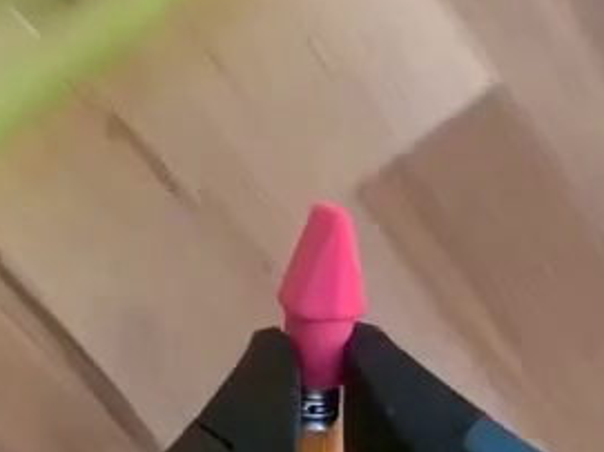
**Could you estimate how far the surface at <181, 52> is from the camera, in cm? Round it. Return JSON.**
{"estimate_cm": 13}

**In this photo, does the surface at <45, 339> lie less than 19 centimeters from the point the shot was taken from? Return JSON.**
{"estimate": true}

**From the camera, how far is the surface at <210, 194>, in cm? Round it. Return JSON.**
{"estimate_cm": 13}

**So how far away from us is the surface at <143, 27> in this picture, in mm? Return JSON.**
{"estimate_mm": 124}

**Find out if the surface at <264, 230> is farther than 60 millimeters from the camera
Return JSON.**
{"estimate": true}

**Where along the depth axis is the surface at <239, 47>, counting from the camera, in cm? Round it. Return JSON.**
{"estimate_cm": 13}

